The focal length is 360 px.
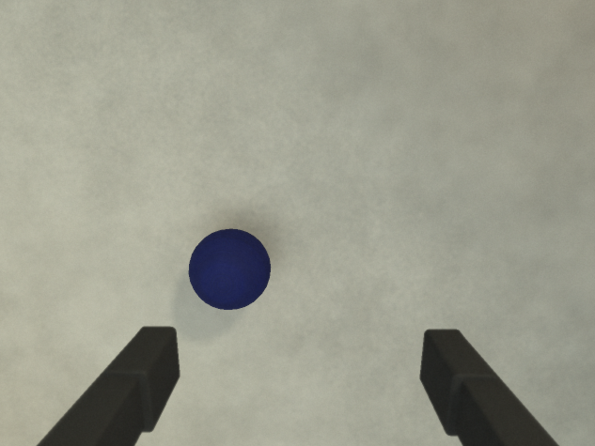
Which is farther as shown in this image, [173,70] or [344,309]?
[344,309]

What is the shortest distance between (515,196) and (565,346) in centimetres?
13.6

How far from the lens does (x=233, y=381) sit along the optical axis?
1.000 feet

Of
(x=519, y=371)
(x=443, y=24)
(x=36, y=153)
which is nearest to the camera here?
(x=443, y=24)

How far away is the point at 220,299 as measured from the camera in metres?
0.228

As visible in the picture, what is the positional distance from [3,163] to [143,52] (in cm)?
13.2

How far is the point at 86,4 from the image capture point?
0.236m

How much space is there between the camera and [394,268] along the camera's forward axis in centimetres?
27.8

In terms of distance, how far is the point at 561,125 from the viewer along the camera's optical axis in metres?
0.251

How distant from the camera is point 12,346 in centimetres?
29.9

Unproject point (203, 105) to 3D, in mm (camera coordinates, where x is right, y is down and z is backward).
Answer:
(-65, -81, -250)

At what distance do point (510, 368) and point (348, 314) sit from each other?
144 mm

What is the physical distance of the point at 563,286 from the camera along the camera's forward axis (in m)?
0.280

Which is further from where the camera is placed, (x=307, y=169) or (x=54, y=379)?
(x=54, y=379)

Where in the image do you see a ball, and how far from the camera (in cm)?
(229,269), 22.3 cm

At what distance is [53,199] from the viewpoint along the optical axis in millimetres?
268

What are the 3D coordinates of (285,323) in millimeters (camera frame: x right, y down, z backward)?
(-10, 81, -291)

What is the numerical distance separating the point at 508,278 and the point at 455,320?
51mm
